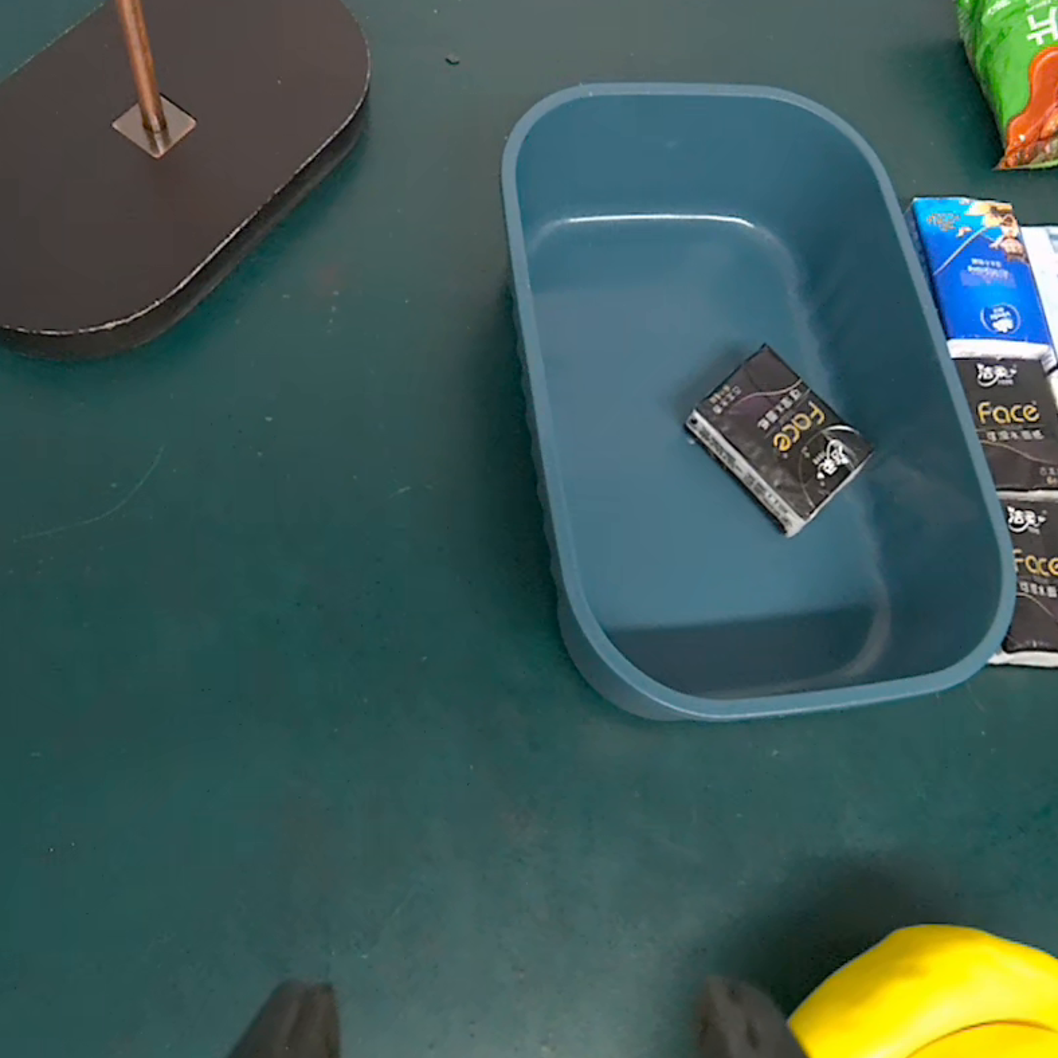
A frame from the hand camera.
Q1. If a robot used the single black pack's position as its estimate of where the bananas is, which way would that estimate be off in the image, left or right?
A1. left

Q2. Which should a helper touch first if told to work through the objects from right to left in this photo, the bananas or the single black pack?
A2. the bananas

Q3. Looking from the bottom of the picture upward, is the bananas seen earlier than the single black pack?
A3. yes

